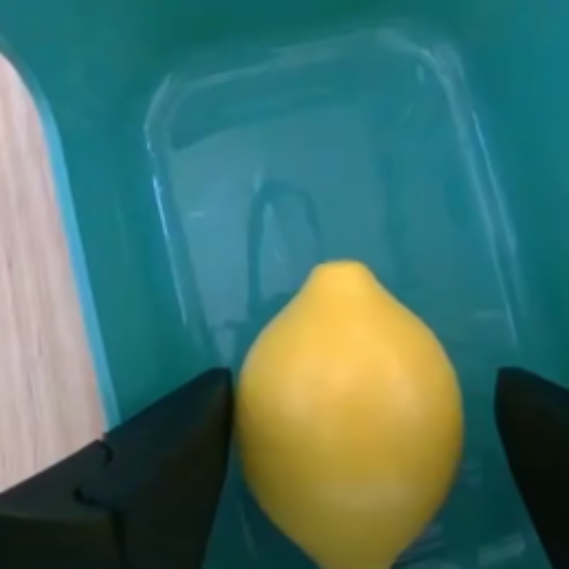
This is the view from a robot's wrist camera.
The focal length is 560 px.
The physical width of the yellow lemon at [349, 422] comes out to 1.8 inches.
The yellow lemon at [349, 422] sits 3.5 inches from the camera.
